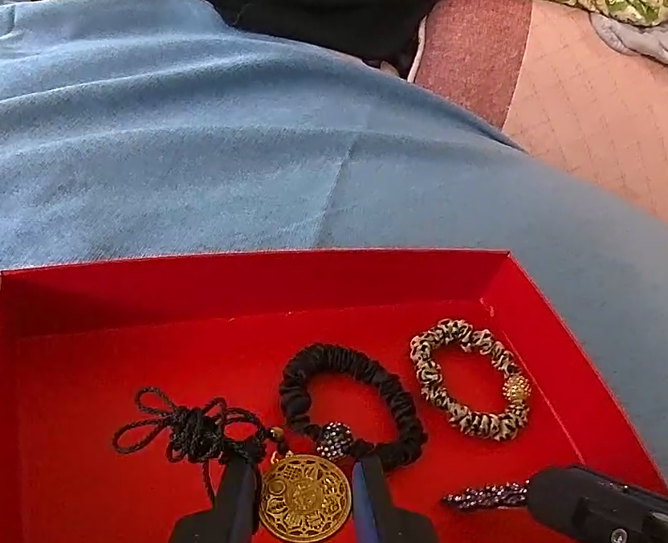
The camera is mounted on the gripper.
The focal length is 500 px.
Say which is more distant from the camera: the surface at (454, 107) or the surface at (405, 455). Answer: Probably the surface at (454, 107).
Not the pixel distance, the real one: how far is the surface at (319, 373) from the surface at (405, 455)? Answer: I get 4.7 cm.
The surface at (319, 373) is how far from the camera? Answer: 19.3 cm.
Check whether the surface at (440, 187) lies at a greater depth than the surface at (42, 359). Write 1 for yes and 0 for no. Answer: 1
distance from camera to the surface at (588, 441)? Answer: Somewhere near 19.7 cm.
